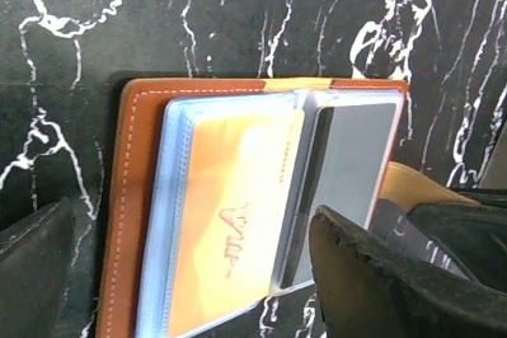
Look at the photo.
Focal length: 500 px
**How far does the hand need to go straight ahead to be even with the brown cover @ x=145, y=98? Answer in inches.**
1.0 inches.

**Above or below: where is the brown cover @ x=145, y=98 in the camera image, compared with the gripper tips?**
Above.

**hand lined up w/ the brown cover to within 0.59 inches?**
Nope.

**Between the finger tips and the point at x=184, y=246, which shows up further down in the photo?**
The point at x=184, y=246.

